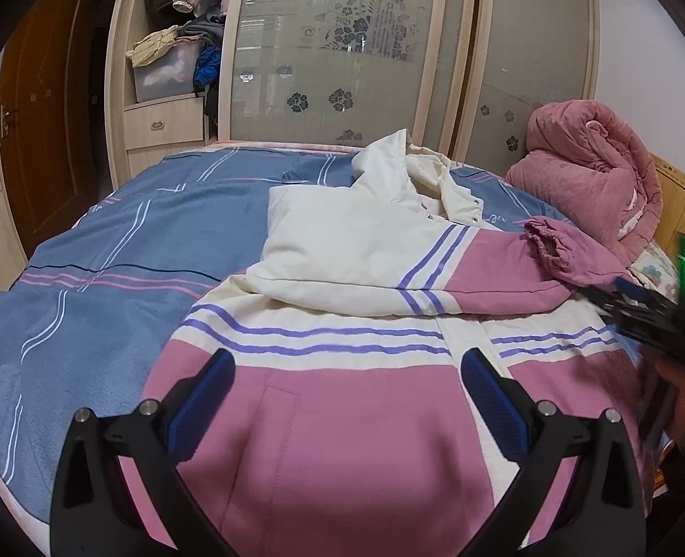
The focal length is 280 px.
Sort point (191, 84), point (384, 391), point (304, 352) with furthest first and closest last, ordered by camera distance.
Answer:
1. point (191, 84)
2. point (304, 352)
3. point (384, 391)

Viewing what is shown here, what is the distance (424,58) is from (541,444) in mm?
1212

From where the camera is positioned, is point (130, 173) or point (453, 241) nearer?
point (453, 241)

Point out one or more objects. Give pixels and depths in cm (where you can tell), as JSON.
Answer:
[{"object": "wardrobe", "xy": [338, 64], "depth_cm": 80.9}, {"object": "bed", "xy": [102, 256]}]

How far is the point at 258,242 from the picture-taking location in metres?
0.339

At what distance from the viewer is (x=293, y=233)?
0.939 ft

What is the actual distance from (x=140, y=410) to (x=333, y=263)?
214mm

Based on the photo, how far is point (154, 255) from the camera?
0.292 metres

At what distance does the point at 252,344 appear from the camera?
0.208 m

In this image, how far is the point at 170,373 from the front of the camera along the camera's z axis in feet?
0.524

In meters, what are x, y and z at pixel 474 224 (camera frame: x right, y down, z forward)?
(0.238, -0.097, 0.454)

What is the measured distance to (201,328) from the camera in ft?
0.642

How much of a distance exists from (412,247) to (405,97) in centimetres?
90.4

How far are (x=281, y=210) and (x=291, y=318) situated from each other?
0.500 ft

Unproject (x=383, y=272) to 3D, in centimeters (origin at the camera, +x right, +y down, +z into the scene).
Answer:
(4.0, -0.6, 26.9)

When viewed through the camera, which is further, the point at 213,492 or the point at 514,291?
the point at 514,291

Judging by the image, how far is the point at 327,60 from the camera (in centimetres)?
79.3

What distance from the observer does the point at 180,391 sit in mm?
77
